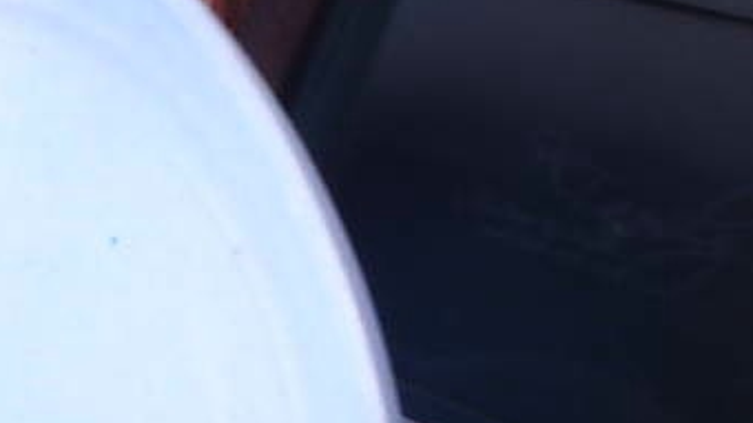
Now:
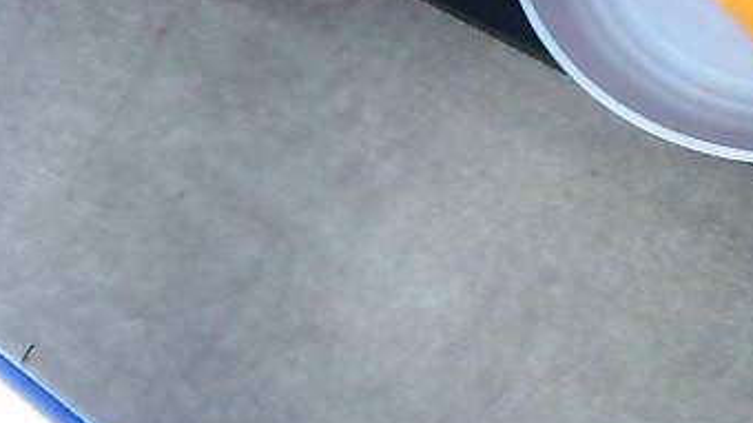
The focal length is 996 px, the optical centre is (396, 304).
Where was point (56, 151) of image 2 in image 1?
out of view
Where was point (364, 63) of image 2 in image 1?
hidden
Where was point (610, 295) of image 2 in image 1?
out of view
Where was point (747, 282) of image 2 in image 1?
out of view
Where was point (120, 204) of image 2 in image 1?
out of view
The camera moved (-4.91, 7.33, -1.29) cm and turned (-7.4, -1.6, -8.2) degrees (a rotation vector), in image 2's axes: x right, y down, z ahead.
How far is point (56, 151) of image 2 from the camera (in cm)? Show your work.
Match in image 1: out of view, so can't triangulate
Depth by eye ≈ 41.1 cm
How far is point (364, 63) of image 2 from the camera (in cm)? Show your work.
Match in image 1: hidden, so can't triangulate
Depth by eye ≈ 36.4 cm
